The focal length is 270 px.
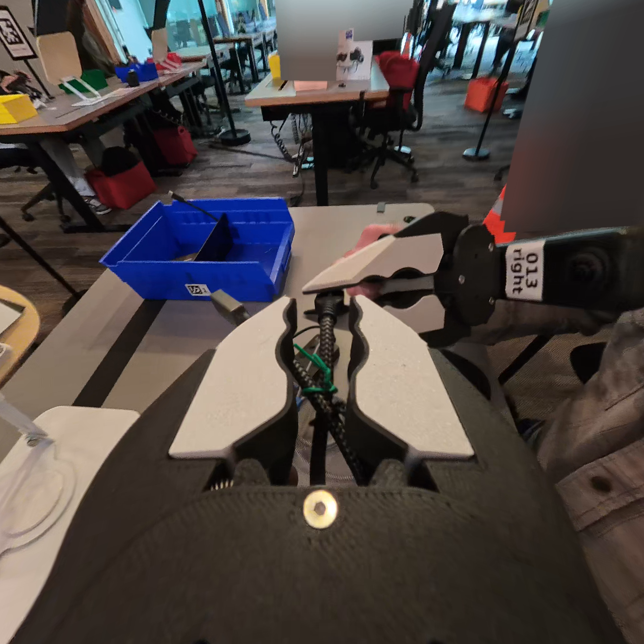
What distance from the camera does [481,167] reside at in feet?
8.28

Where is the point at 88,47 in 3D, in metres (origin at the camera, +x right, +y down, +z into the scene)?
(-1.885, -2.212, 2.180)

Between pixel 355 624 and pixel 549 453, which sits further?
pixel 549 453

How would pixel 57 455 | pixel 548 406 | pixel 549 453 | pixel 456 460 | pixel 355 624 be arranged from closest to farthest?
pixel 355 624 → pixel 456 460 → pixel 549 453 → pixel 57 455 → pixel 548 406

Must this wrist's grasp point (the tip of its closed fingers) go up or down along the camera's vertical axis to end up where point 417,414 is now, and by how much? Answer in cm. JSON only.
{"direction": "down", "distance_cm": 3.5}

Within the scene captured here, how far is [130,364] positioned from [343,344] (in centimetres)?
34.8

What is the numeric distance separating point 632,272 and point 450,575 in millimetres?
171

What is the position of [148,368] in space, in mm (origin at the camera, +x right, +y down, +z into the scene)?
(-279, 74, 433)

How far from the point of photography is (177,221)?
606 mm

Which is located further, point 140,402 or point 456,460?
point 140,402

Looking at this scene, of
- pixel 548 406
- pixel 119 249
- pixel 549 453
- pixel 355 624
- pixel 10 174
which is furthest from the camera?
pixel 10 174

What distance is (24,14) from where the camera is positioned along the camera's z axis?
3.84m

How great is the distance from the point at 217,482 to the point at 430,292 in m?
0.16

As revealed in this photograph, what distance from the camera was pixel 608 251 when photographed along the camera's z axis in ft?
0.46

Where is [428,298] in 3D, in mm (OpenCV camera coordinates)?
(70, -16, 176)

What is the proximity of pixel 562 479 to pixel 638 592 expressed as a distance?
0.07 m

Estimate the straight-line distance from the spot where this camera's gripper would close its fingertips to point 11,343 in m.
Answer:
0.34

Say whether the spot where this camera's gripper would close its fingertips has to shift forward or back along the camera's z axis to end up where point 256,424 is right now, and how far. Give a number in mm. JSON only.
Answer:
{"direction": "back", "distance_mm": 75}

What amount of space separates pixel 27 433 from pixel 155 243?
0.38 metres

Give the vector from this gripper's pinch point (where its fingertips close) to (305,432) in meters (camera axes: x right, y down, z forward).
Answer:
(-0.022, 0.156, 0.211)

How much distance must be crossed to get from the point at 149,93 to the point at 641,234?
11.738 feet

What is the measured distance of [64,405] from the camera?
0.40m

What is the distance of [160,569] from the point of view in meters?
0.04

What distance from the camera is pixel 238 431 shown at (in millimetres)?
66

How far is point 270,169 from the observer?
2.76 m

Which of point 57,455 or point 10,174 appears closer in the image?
point 57,455

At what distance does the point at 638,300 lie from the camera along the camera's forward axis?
0.431 feet
